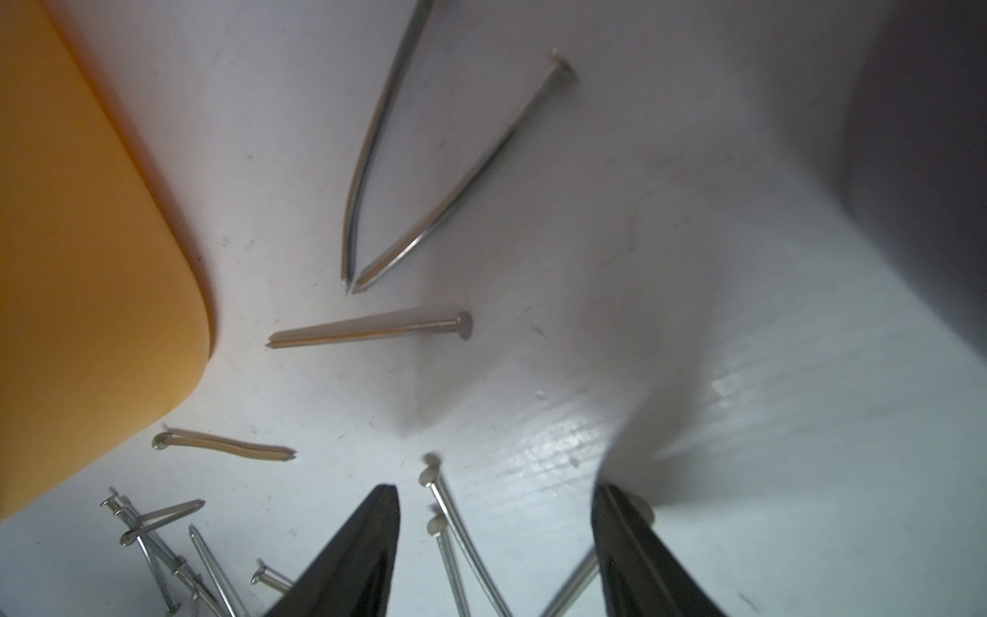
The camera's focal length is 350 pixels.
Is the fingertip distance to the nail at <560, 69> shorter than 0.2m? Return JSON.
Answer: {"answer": true}
